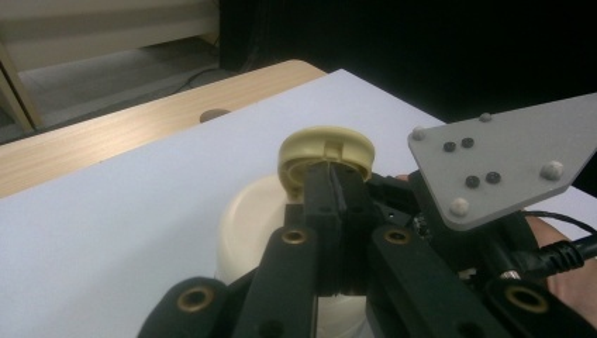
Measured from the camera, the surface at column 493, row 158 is 11.1 centimeters away.
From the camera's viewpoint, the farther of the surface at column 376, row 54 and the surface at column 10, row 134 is the surface at column 10, row 134.
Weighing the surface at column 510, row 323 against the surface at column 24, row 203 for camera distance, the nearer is the surface at column 510, row 323.
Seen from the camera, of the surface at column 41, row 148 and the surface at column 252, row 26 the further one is the surface at column 252, row 26.
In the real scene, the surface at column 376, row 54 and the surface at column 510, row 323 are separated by 78.7 centimeters, point to point.
